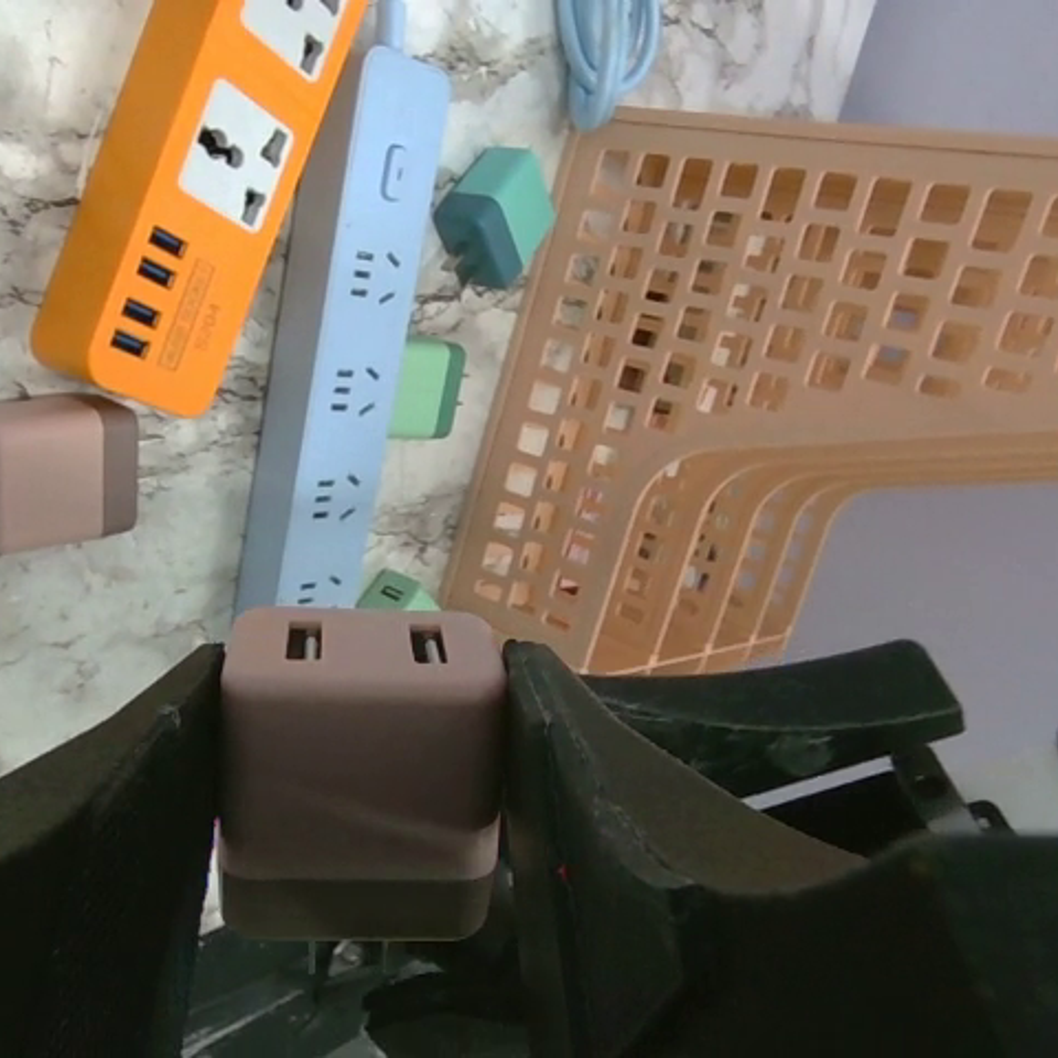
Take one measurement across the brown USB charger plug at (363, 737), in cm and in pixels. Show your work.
Actual span ≈ 4.9 cm
Opposite edges: (360, 941), (365, 612)
Apparent span = √((365 - 360)² + (941 - 612)²) = 329 px
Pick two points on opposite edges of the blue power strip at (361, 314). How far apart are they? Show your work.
Actual span ≈ 4.8 cm
Opposite edges: (283, 300), (409, 324)
Apparent span = √((409 - 283)² + (324 - 300)²) = 128 px
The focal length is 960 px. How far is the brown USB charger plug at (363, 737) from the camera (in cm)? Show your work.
Distance = focal length × actual span / apparent span = 960 × 4.9 / 329 = 14.3 cm
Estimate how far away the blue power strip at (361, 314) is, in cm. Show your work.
Distance = focal length × actual span / apparent span = 960 × 4.8 / 128 = 36.0 cm
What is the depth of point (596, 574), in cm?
44.3
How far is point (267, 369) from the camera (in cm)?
35.9
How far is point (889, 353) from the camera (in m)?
0.374
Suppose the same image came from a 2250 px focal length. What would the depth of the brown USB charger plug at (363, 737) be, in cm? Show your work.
Distance = focal length × actual span / apparent span = 2250 × 4.9 / 329 = 33.5 cm
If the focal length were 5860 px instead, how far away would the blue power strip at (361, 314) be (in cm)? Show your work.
Distance = focal length × actual span / apparent span = 5860 × 4.8 / 128 = 219.8 cm
